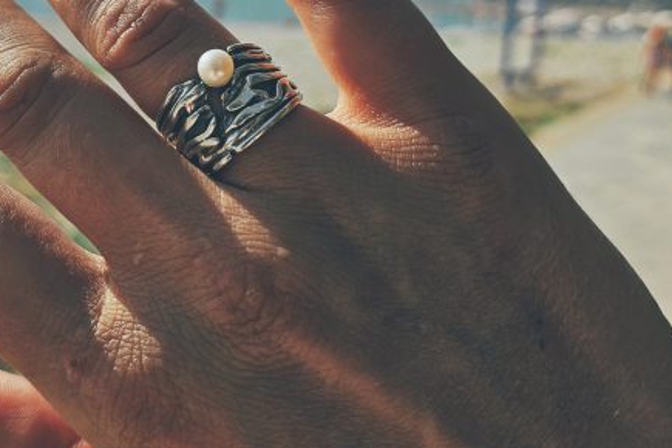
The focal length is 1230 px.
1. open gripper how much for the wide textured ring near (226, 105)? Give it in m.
0.020 m
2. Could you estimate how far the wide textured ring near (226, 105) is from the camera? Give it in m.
0.185 m
